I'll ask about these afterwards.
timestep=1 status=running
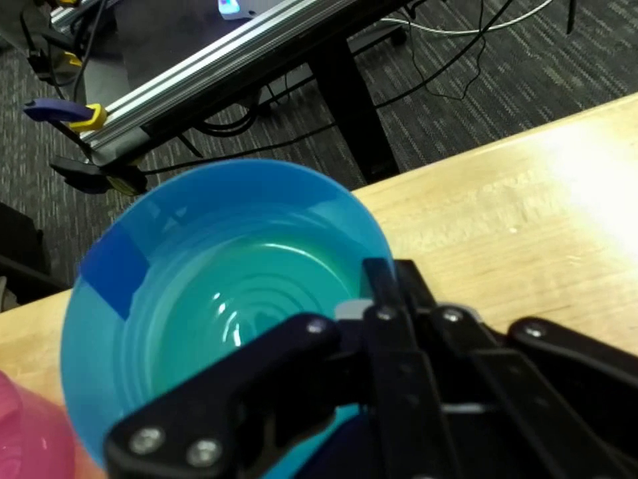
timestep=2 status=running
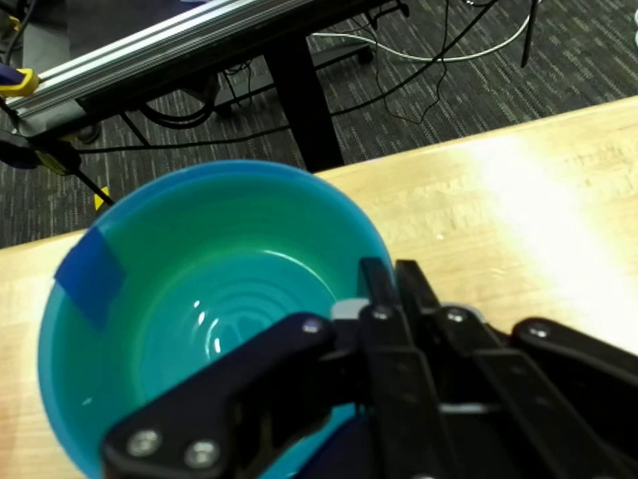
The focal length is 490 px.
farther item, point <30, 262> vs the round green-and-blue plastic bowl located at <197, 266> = point <30, 262>
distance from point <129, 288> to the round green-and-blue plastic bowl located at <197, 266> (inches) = 1
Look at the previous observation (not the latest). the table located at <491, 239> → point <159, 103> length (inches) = 16
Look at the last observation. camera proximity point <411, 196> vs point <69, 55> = point <411, 196>
